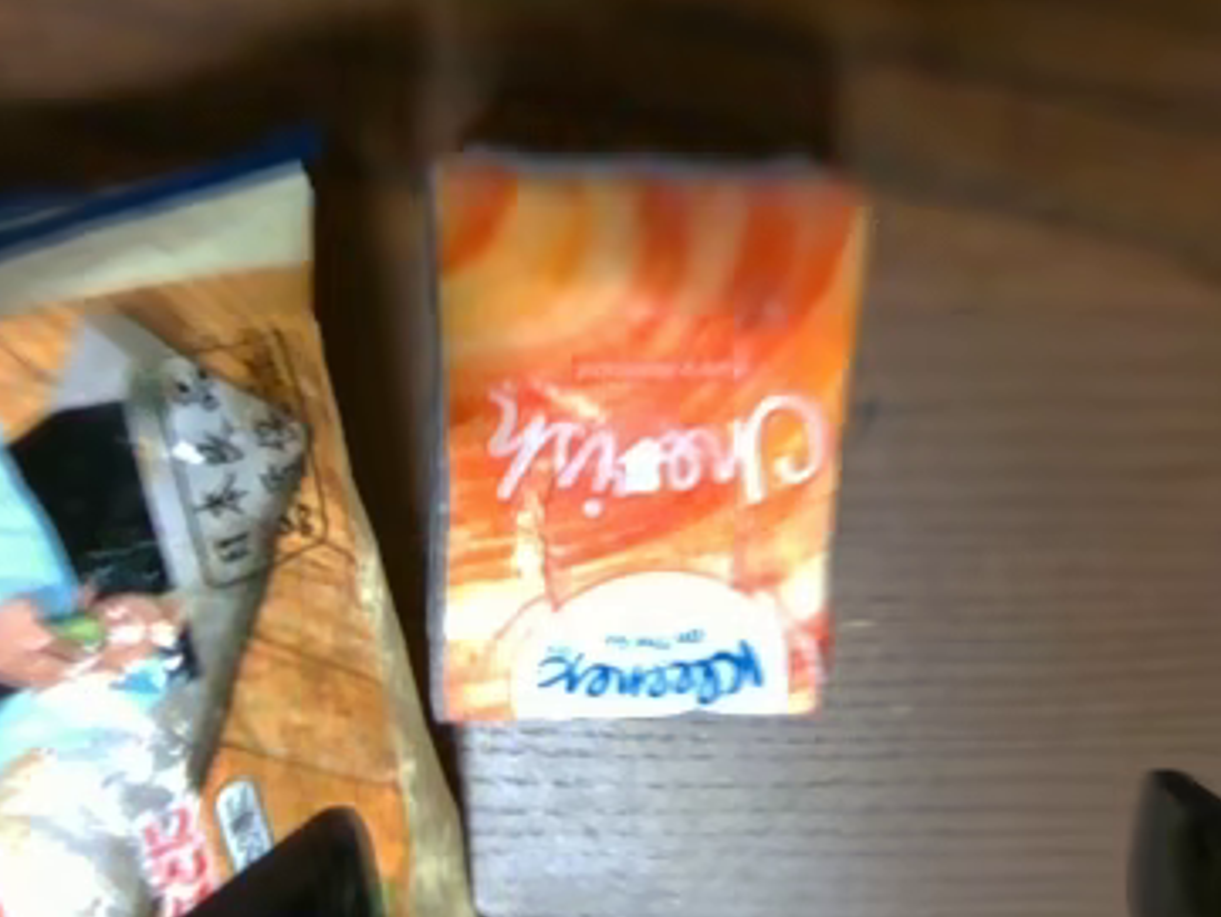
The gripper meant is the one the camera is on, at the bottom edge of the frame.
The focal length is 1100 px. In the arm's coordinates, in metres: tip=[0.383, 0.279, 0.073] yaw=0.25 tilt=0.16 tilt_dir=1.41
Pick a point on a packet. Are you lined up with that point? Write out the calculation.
Packet: pixel (647, 282)
Going straight down, the gripper lands at: (700, 645)
Offset right in the image ≈ -0.007 m
Offset up in the image ≈ 0.047 m
Image right, in the arm's axes = (cos(yaw), sin(yaw)) = (cos(0.25), sin(0.25)) = (0.969, 0.247)
Image up, in the arm's axes = (-sin(yaw), cos(yaw)) = (-0.247, 0.969)
Move = offset right * image right + offset up * image up = -0.007 * (0.969, 0.247) + 0.047 * (-0.247, 0.969) = (-0.018, 0.044) m
Goal = tip + move = (0.383, 0.279) + (-0.018, 0.044) = (0.365, 0.323) m
Length of the move = sqrt((-0.018)^2 + 0.044^2) = 0.048 m
Lined up (within 0.02 m)? 0.048 >= 0.02, so no
